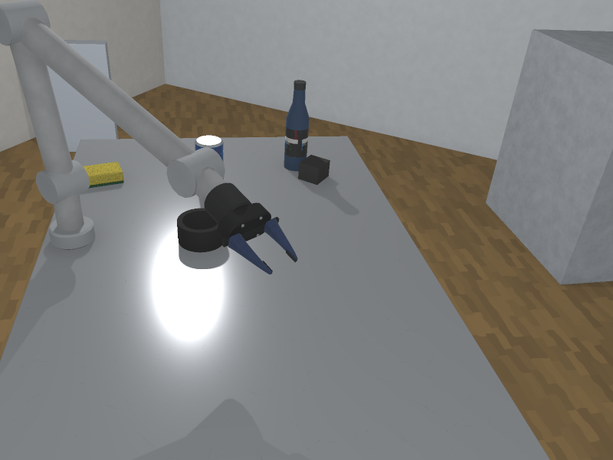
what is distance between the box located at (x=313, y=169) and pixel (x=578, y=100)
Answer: roughly 172 centimeters
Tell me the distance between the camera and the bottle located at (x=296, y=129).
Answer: Approximately 143 centimeters.
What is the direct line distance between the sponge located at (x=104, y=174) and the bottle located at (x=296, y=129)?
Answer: About 48 centimeters, straight-line.
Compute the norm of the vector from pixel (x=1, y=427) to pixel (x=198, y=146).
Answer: Looks like 73 centimeters.
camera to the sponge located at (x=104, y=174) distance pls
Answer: Approximately 134 centimeters.
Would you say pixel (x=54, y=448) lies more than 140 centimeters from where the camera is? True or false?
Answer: false
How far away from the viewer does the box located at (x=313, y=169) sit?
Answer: 142 centimeters.
